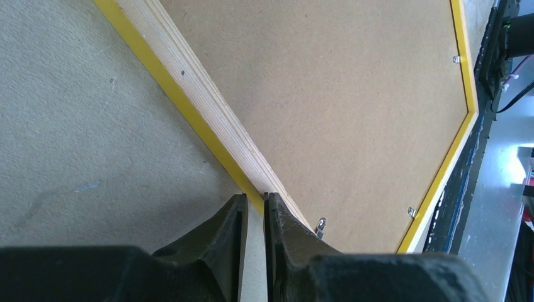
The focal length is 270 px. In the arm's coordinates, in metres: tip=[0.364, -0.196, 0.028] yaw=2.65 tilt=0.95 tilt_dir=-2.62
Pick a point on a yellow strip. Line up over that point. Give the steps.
Yellow strip: pixel (193, 116)
Spot straight below the gripper: (256, 199)
Gap right in the image ≈ -0.034 m
Gap up in the image ≈ 0.044 m
Image right, in the arm's axes = (cos(yaw), sin(yaw)) = (cos(2.65), sin(2.65)) = (-0.882, 0.472)
Image up, in the arm's axes = (-sin(yaw), cos(yaw)) = (-0.472, -0.882)
Move = gap right × image right + gap up × image up = -0.034 × (-0.882, 0.472) + 0.044 × (-0.472, -0.882) = (0.009, -0.055) m
New position = tip + move = (0.364, -0.196) + (0.009, -0.055) = (0.373, -0.251) m
Length of the move = √(0.009² + (-0.055)²) = 0.056 m
Lined up before the move (within 0.02 m)? 0.056 ≥ 0.02, so no
